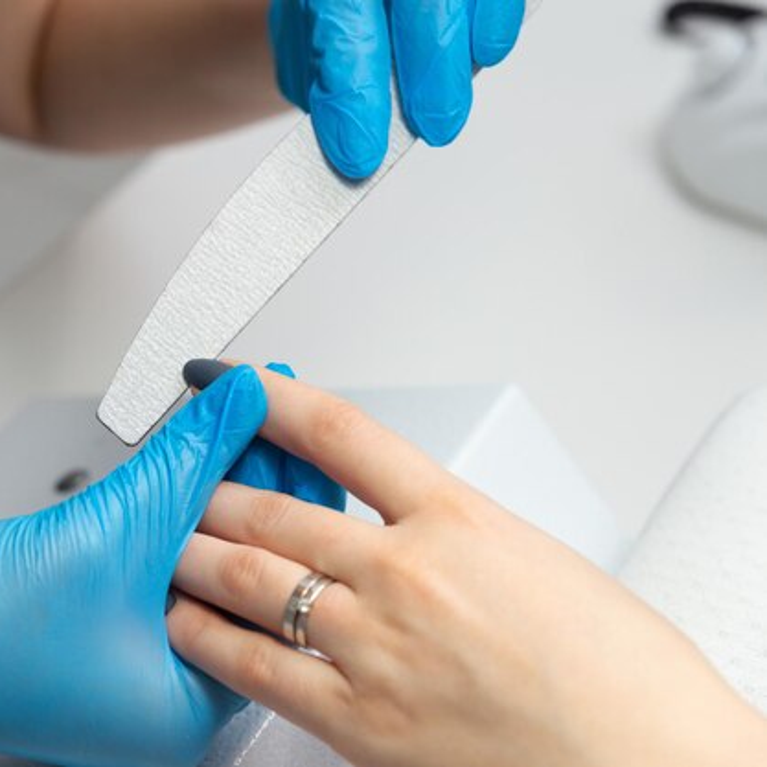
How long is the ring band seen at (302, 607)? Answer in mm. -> 19 millimetres
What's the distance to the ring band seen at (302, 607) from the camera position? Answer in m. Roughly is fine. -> 0.46 metres
